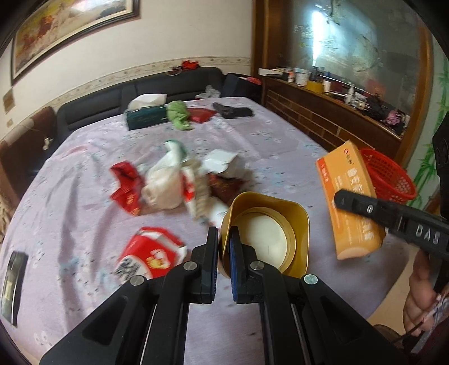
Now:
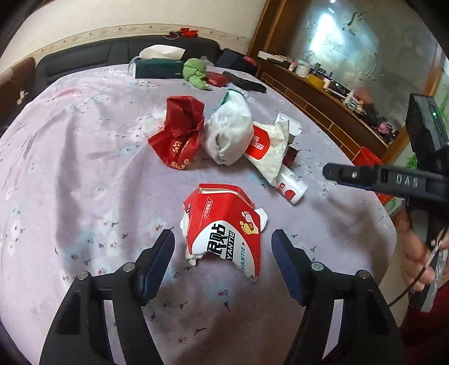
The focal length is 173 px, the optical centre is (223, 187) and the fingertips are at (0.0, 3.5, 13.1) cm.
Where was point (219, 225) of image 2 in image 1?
[129, 259]
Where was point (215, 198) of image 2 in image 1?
[137, 240]
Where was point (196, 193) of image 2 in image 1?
[135, 235]
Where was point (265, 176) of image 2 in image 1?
[195, 216]
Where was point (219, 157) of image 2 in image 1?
[153, 205]
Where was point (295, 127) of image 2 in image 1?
[219, 163]
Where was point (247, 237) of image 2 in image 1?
[152, 270]
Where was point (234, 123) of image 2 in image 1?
[159, 175]
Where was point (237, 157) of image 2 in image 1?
[175, 201]
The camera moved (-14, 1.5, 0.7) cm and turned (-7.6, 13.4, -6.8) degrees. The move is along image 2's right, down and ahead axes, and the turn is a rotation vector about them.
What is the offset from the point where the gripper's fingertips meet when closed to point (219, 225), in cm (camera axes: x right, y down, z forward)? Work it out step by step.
Same point in image 1: (129, 259)
Lens distortion: too large to triangulate
Depth ≈ 12.5 cm
Right of the camera = (x − centre x) × depth / focal length = (219 − 223) × 12.5 / 173 = -0.3 cm
Down from the camera = (y − centre y) × depth / focal length = (225 − 187) × 12.5 / 173 = 2.7 cm
Offset = (right, down, depth) − fingertips = (-0.3, 2.7, 12.5) − (0.0, 3.5, 13.1) = (-0.3, -0.8, -0.6) cm
Is that point where the fingertips would close? yes
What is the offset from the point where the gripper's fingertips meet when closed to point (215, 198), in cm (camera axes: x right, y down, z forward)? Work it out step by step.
Same point in image 1: (137, 240)
Lens distortion: too large to triangulate
Depth ≈ 14.9 cm
Right of the camera = (x − centre x) × depth / focal length = (215 − 223) × 14.9 / 173 = -0.7 cm
Down from the camera = (y − centre y) × depth / focal length = (198 − 187) × 14.9 / 173 = 0.9 cm
Offset = (right, down, depth) − fingertips = (-0.7, 0.9, 14.9) − (0.0, 3.5, 13.1) = (-0.7, -2.6, 1.8) cm
Is that point where the fingertips would close? no
